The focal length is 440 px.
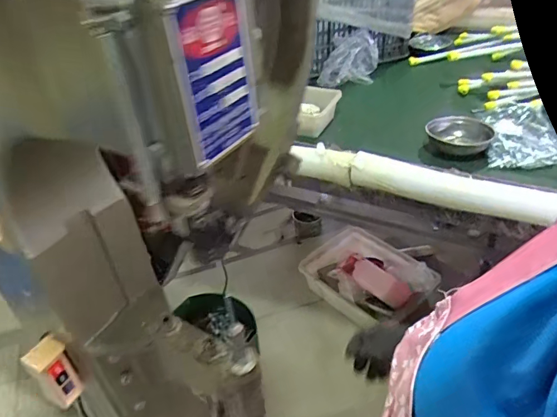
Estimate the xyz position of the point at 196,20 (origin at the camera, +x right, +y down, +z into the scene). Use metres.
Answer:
(-0.050, -0.116, 0.273)

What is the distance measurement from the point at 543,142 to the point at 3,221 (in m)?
1.08

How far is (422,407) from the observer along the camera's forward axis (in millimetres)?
261

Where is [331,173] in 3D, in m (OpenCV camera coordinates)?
(0.130, -0.086, 1.091)

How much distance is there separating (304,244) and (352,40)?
1.15m

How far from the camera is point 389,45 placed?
1.60 meters

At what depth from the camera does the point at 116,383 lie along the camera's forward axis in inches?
28.19

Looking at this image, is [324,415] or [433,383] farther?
[324,415]

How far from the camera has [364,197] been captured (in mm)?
1071

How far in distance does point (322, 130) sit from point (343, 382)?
89.0cm

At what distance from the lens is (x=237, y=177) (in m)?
0.41

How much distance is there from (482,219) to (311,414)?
3.001 ft

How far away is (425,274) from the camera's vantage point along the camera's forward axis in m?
1.75

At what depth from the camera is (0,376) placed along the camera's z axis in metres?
1.66

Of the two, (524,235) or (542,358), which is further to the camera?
(524,235)

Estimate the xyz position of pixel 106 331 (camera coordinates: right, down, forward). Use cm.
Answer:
(-26.1, 18.6, 66.9)

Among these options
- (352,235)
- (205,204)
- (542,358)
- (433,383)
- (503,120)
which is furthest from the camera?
(352,235)

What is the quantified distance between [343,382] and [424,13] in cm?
137.3

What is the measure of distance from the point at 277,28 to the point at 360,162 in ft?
2.18

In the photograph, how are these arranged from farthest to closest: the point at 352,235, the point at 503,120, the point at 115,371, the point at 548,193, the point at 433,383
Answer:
1. the point at 352,235
2. the point at 503,120
3. the point at 548,193
4. the point at 115,371
5. the point at 433,383

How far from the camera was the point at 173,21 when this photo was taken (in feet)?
0.89

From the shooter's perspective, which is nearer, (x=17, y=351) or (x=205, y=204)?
(x=205, y=204)

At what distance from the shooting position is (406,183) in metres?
0.97
